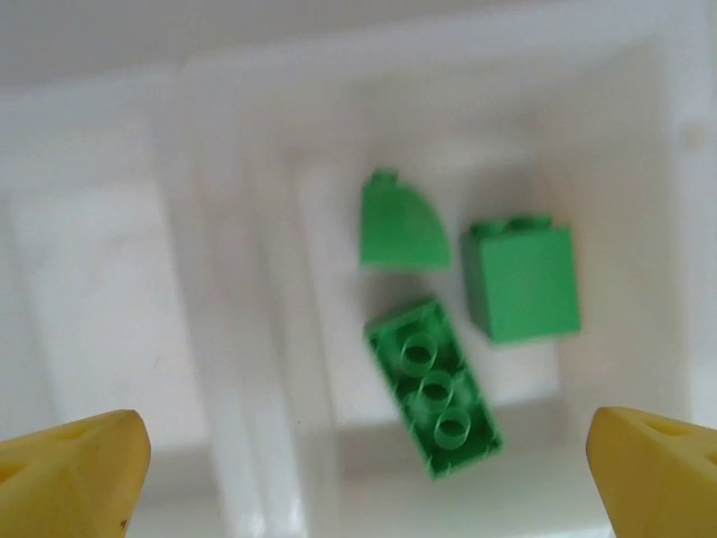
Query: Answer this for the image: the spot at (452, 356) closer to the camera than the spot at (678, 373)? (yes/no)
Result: No.
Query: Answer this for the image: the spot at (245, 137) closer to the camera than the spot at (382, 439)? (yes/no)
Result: Yes.
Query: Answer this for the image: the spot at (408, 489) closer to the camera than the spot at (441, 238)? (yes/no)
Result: No.
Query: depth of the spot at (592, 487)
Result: About 16.1 cm.
